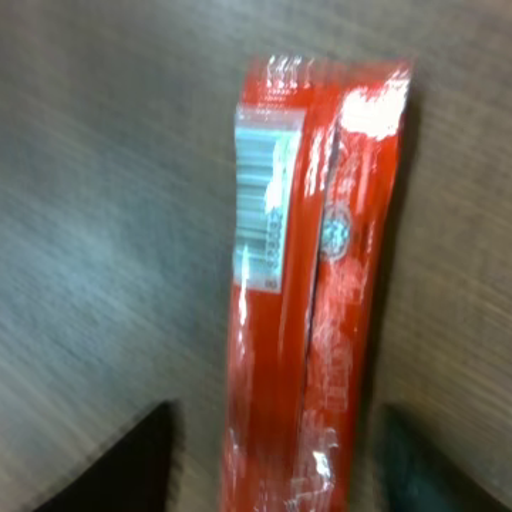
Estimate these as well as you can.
> I need the distance from the fingertips to the barcode label at <268, 128>.
A) 3 cm B) 2 cm C) 6 cm
C) 6 cm
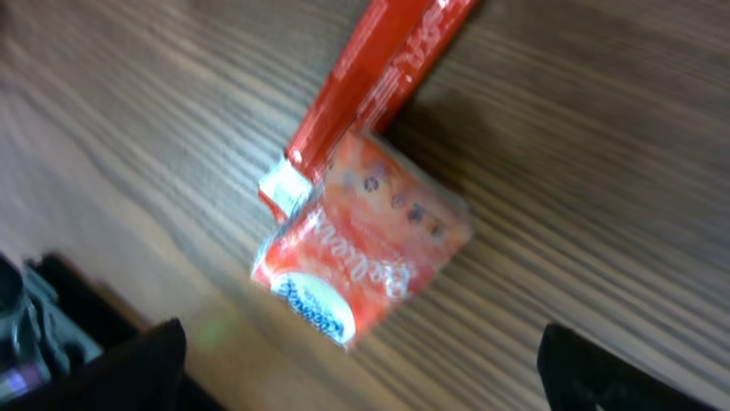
> I need the distance from the fingertips to the red-orange packet at <358, 251>. A rough figure will do.
3 cm
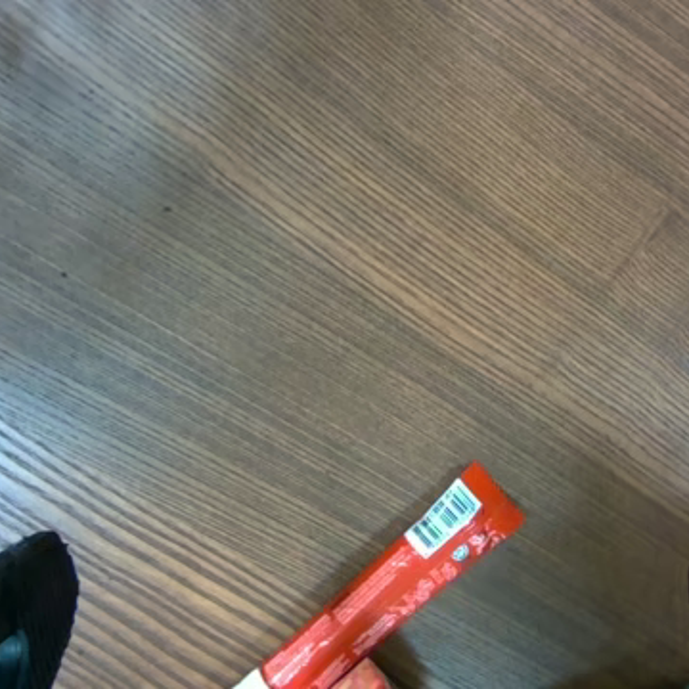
> I need the distance from the fingertips to the red-orange packet at <471, 517>.
A) 17 cm B) 11 cm
A) 17 cm
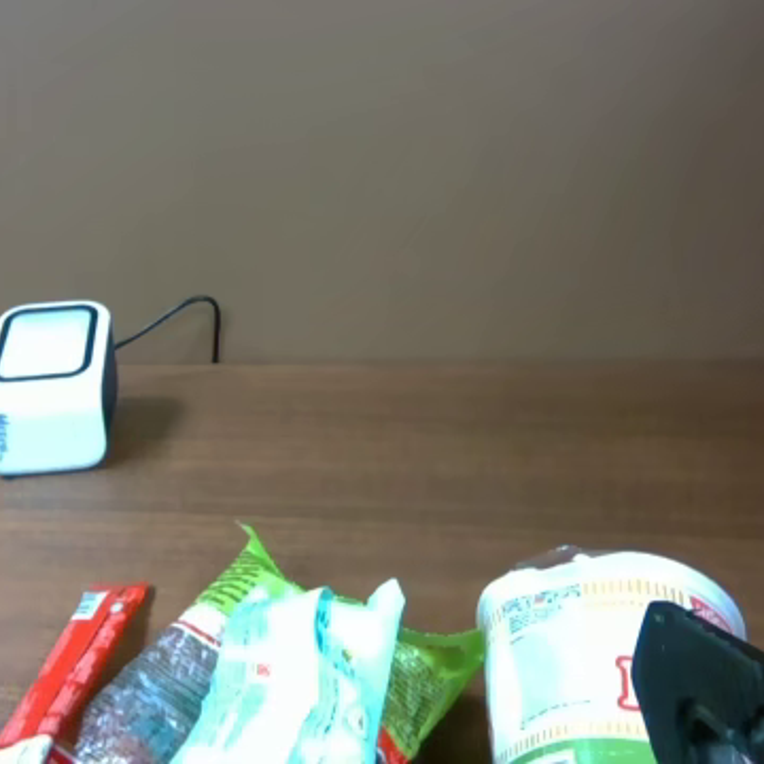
> I need the distance from the fingertips to the red stick packet at <39, 733>.
A) 13 cm B) 22 cm
B) 22 cm
